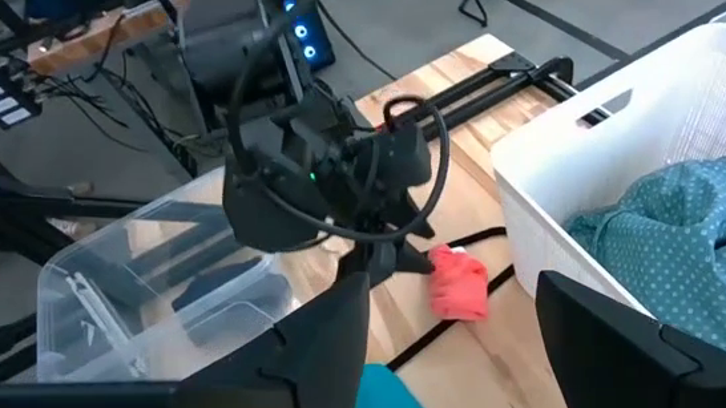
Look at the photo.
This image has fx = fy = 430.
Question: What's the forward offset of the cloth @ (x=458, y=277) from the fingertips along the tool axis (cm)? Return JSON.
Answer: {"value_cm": 37}

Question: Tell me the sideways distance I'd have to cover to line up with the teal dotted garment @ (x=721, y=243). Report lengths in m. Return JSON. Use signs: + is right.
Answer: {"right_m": 0.22}

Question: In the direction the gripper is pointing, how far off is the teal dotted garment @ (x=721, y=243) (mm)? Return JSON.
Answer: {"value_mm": 204}

